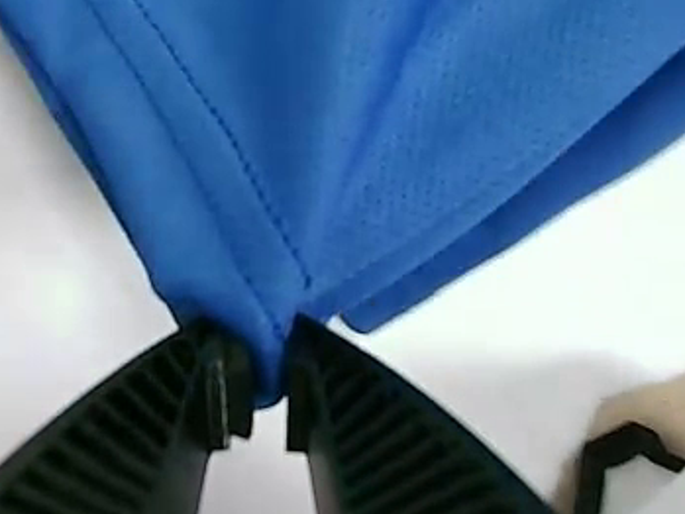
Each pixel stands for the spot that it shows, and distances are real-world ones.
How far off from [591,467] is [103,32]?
15.5 centimetres

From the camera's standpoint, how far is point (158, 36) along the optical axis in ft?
0.518

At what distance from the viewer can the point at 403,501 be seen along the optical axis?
9.5 centimetres

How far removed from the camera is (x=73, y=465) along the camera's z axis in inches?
3.81

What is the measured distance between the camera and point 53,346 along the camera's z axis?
204mm

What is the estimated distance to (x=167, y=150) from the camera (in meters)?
0.154

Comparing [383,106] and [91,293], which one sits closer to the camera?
[383,106]

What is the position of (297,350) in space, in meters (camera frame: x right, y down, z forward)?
(-0.007, 0.014, 0.130)

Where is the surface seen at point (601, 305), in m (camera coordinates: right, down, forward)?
(0.059, 0.011, 0.206)

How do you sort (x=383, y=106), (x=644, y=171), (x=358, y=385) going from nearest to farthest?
(x=358, y=385), (x=383, y=106), (x=644, y=171)

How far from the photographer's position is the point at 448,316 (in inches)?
8.09

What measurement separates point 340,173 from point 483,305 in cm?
6.5

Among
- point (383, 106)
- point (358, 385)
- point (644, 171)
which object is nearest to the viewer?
point (358, 385)

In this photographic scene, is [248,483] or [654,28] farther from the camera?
[248,483]

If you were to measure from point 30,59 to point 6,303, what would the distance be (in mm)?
63

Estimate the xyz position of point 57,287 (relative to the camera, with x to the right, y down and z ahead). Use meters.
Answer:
(-0.064, 0.007, 0.197)

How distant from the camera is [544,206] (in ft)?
0.600

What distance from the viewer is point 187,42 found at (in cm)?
15.8

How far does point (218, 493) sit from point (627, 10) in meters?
0.147

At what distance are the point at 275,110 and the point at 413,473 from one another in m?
0.078

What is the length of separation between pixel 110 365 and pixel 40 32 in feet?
0.273

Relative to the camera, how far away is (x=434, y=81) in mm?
160

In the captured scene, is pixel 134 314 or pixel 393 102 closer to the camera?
pixel 393 102
